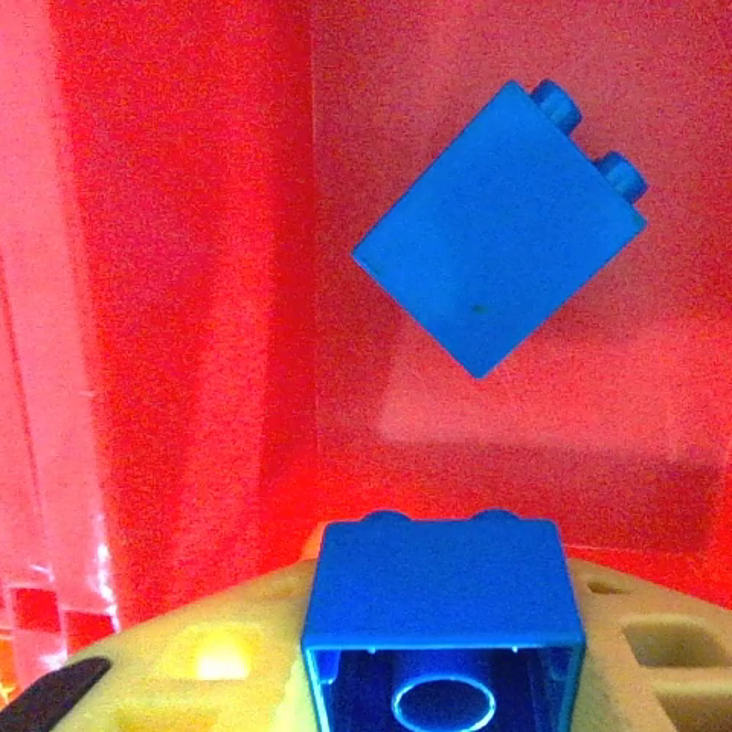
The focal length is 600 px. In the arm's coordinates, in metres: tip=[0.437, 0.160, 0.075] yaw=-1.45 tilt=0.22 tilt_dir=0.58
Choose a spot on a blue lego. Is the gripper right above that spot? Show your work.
Blue lego: at (443, 607)
Going straight down, the gripper lands at: (441, 593)
Error right in the image ≈ 0.003 m
Error up in the image ≈ 0.013 m (measured parallel to the ground, though from here the point appears below the landing spot)
Image right, in the arm's axes = (cos(yaw), sin(yaw)) = (cos(-1.45), sin(-1.45)) = (0.121, -0.993)
Image up, in the arm's axes = (-sin(yaw), cos(yaw)) = (0.993, 0.121)
Move = error right · image right + error up · image up = 0.003 · (0.121, -0.993) + 0.013 · (0.993, 0.121) = (0.013, -0.001) m
Target = tip + move = (0.437, 0.160) + (0.013, -0.001) = (0.450, 0.159) m
Length of the move = √(0.013² + (-0.001)²) = 0.013 m
Lined up (within 0.02 m)? 0.013 < 0.02, so yes
